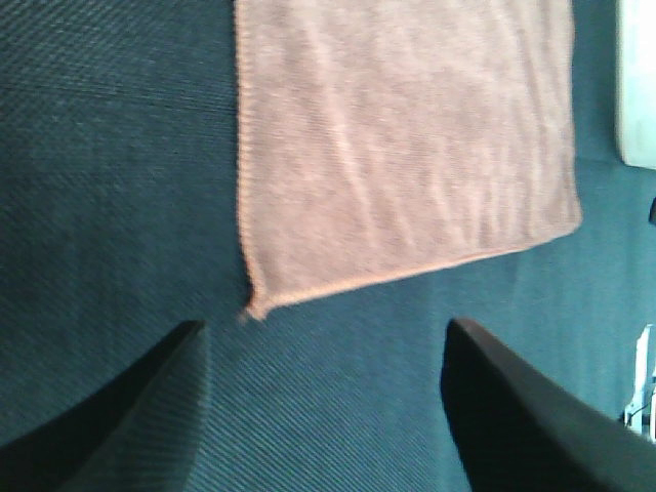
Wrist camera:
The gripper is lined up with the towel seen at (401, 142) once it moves 40 millimeters to the right and 20 millimeters up.
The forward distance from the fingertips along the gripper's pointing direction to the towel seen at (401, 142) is 150 millimeters.
